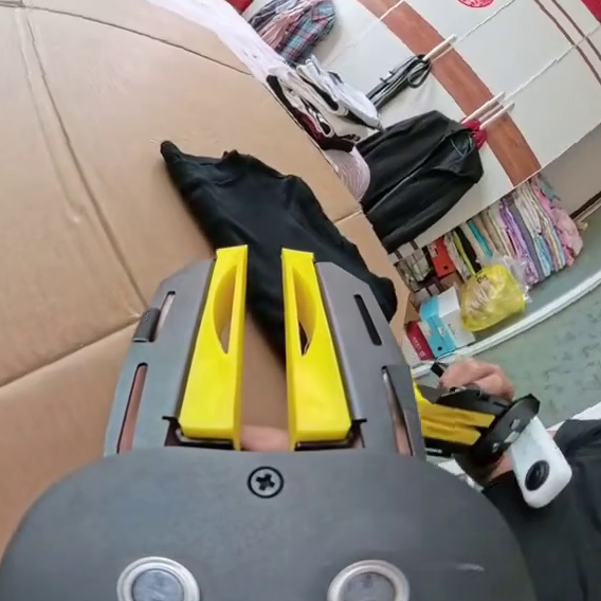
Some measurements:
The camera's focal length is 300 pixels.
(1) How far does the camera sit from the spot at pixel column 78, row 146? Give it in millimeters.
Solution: 255 millimeters
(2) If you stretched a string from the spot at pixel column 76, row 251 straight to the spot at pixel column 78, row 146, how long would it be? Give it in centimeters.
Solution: 14.9 centimeters
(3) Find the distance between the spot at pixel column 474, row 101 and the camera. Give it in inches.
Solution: 69.9 inches
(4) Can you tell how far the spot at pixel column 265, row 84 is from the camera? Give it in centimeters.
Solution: 95.0 centimeters
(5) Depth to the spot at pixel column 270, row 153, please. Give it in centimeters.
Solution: 64.3 centimeters
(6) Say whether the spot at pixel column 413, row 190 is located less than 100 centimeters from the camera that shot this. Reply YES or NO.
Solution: NO
